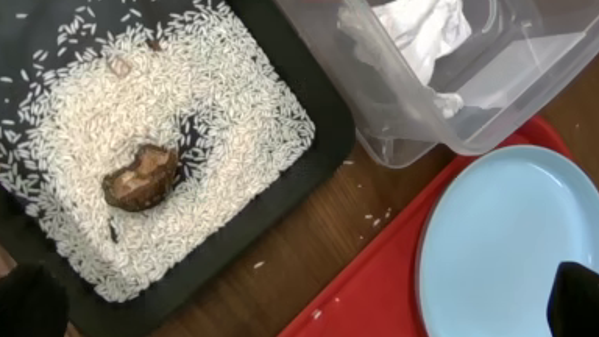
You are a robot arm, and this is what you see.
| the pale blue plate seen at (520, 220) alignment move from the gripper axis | right: 17 centimeters, then down: 18 centimeters |
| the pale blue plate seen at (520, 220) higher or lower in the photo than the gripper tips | higher |
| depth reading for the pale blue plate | 39 centimeters |
